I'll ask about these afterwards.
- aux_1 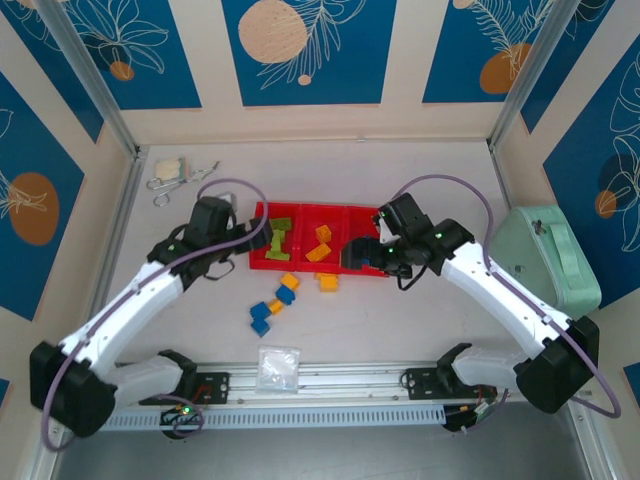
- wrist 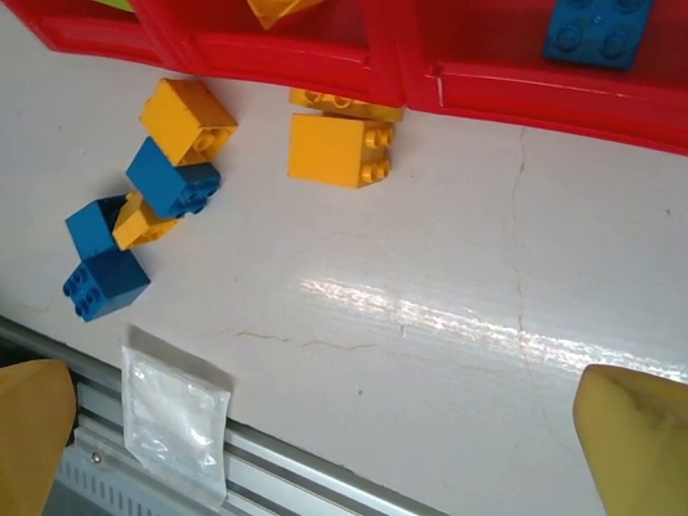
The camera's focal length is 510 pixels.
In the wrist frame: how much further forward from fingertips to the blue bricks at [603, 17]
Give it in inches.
5.2 inches
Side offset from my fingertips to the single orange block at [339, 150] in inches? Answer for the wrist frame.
Right: 0.3 inches
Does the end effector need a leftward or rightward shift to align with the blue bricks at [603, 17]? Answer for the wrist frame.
Right
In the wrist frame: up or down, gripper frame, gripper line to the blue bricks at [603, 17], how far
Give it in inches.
Up: 2.0 inches
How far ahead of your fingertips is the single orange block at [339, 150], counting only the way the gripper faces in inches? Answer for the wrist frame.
6.0 inches
